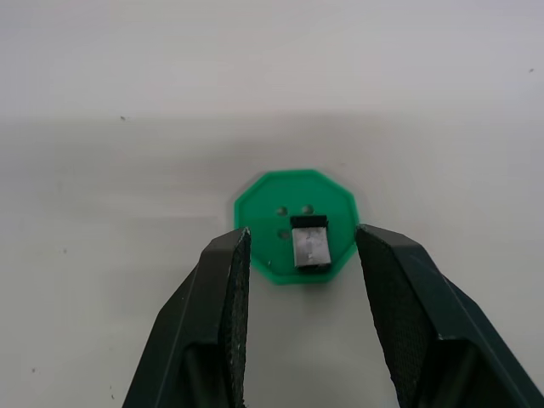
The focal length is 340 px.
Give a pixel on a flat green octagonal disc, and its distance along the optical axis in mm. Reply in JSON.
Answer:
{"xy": [263, 223], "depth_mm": 130}

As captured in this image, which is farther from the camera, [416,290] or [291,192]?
[291,192]

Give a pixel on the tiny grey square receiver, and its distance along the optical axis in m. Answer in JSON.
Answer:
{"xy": [309, 243], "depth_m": 0.121}

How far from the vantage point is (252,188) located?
0.139m

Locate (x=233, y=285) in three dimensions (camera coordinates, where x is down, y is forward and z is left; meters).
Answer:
(0.017, 0.071, 0.008)

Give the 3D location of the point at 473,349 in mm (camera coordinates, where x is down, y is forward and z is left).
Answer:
(26, 58, -36)

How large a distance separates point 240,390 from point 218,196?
82 millimetres

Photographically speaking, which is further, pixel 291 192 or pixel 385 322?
pixel 291 192

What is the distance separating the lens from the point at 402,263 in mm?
70

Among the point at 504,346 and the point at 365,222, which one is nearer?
the point at 504,346

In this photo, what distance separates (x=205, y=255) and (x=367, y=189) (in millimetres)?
86

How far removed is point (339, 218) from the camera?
0.424 ft

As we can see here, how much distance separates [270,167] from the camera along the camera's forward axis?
5.83 inches

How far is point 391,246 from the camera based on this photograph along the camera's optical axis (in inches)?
2.96

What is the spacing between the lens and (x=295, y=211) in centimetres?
13.2

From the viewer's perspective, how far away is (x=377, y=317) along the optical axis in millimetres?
81

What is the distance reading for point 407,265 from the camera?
6.9 cm

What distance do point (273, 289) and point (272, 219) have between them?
0.091ft
